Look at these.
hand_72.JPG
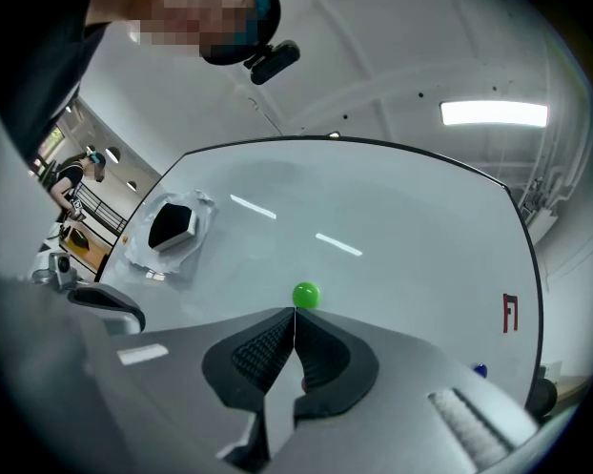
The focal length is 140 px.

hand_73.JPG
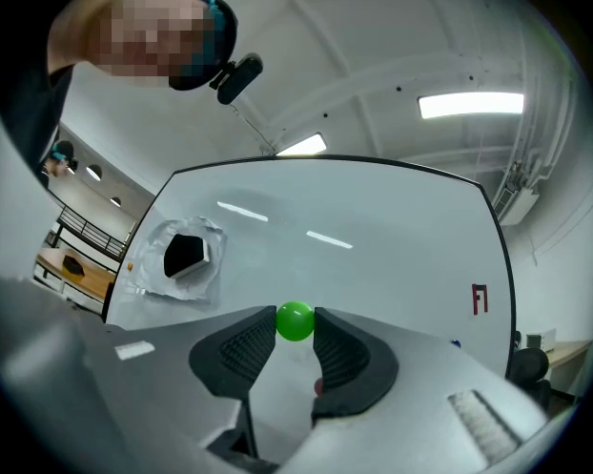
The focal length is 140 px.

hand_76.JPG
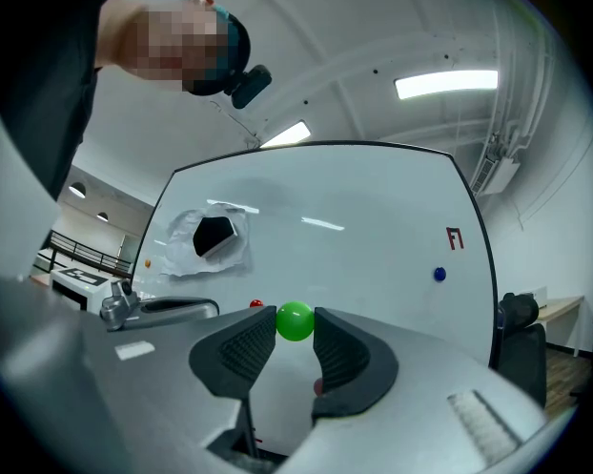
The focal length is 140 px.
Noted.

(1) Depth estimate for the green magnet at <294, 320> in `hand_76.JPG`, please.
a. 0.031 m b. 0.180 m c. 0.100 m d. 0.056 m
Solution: c
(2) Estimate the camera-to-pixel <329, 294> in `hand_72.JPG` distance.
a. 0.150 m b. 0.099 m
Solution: a
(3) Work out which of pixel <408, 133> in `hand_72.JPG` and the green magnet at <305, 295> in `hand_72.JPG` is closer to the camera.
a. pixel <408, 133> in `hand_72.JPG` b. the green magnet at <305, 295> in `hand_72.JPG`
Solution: b
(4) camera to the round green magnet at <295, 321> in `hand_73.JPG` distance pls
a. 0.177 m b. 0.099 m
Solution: b
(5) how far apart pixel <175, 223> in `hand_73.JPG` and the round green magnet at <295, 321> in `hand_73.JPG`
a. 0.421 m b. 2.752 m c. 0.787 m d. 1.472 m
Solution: a
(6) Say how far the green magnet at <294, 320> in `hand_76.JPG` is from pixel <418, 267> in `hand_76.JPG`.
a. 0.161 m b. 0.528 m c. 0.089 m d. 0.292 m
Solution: d
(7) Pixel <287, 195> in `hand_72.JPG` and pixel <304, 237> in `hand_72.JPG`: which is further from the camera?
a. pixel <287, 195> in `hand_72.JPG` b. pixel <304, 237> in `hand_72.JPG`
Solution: a
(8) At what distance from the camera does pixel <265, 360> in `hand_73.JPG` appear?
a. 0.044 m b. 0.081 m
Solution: b
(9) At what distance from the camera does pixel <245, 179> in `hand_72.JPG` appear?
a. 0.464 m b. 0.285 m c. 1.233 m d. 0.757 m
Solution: b
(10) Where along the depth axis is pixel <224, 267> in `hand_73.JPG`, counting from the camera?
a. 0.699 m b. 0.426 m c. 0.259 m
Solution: c
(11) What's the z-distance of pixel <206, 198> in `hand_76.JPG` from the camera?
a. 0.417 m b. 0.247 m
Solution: a
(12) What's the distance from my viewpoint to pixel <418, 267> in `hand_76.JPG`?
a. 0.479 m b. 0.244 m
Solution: b
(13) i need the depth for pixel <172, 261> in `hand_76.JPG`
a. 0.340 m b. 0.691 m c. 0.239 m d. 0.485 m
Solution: a
